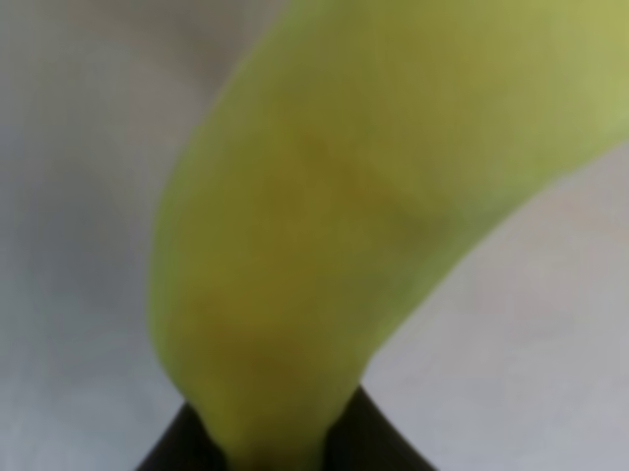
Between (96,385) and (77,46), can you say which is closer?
(77,46)

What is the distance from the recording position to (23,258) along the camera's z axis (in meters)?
0.266

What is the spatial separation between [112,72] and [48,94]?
29mm

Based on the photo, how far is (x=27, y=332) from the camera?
279 mm

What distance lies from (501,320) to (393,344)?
0.147ft

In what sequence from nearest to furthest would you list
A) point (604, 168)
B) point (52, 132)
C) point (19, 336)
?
point (604, 168) → point (52, 132) → point (19, 336)

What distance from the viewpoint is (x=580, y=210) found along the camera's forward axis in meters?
0.222

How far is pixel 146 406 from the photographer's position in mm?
282

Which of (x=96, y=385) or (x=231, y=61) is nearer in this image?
(x=231, y=61)

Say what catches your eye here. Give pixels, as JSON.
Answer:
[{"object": "banana", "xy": [324, 225]}]

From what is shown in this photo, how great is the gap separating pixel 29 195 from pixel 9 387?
10.0 cm

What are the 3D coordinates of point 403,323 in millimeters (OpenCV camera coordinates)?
(36, 36, 247)

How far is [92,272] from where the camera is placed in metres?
0.263

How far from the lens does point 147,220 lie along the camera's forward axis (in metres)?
0.250

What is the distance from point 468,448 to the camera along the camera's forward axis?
0.866ft

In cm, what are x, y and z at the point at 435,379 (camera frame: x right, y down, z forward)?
(5.1, 6.1, 25.5)

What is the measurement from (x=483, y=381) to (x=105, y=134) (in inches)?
7.21

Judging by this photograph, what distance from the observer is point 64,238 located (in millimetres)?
259
